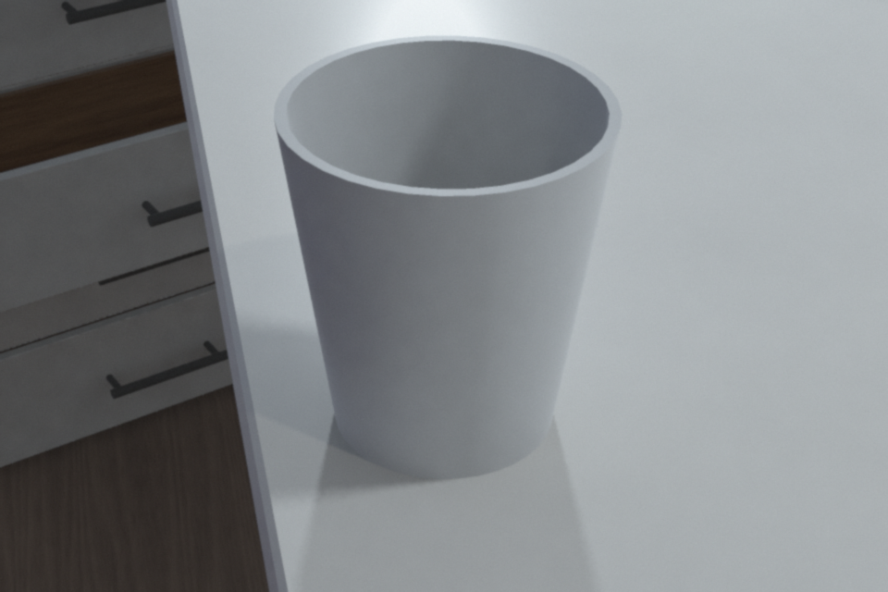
**Question:** So how far away from us is the spot at (559, 184) in this picture?
a) 39cm b) 27cm
**Answer:** a) 39cm

**Question:** The spot at (585, 325) further away than the spot at (53, 528)?
a) Yes b) No
**Answer:** b) No

**Question:** Quick check: how far is the cup at (451, 266) from the spot at (585, 325)?
a) 2cm b) 6cm c) 3cm d) 11cm
**Answer:** d) 11cm

**Question:** From the camera, how far is the cup at (451, 266)?
a) 5cm b) 39cm c) 10cm d) 20cm
**Answer:** b) 39cm

**Question:** Which is closer to the camera if you compare the spot at (69, 123) and the spot at (569, 317)?
a) the spot at (69, 123) b) the spot at (569, 317)
**Answer:** b) the spot at (569, 317)

**Question:** How far is the spot at (357, 108) from where the picture was taken?
a) 45cm b) 74cm c) 27cm
**Answer:** a) 45cm

**Question:** If you stretched a string from the spot at (69, 123) straight to the spot at (357, 108), how long would it be?
a) 133cm b) 277cm c) 578cm
**Answer:** a) 133cm

**Question:** how far apart the spot at (419, 453) and the spot at (569, 317)
a) 5cm b) 3cm c) 8cm
**Answer:** a) 5cm

